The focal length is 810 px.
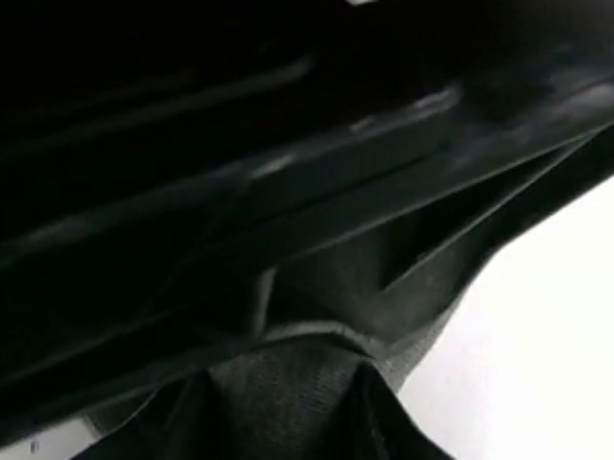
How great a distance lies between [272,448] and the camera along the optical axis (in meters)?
0.127

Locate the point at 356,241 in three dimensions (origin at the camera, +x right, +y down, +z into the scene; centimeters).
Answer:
(0.6, 0.1, 9.8)

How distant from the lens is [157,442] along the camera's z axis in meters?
0.101

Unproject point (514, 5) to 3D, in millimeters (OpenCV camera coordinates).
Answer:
(20, -21, 77)

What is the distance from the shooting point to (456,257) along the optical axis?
0.399ft

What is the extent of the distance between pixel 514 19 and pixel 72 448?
0.122m

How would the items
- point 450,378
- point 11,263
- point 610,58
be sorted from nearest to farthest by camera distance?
point 11,263 < point 610,58 < point 450,378

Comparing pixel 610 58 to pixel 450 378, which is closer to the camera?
pixel 610 58

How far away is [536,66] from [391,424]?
5.6 cm

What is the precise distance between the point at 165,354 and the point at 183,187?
1.9 centimetres

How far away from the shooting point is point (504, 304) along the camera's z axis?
198 mm

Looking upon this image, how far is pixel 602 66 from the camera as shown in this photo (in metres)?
0.074

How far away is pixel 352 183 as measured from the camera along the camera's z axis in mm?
58

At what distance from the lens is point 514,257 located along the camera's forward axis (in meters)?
0.200

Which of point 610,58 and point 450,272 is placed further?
point 450,272

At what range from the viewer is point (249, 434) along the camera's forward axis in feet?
0.418

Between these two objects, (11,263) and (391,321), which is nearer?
(11,263)

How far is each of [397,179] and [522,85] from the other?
0.016 m

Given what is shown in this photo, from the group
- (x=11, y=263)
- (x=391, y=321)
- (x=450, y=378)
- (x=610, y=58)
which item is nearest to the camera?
(x=11, y=263)

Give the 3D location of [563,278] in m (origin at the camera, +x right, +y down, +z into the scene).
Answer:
(0.066, 0.013, 0.206)

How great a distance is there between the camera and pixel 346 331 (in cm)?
11.4
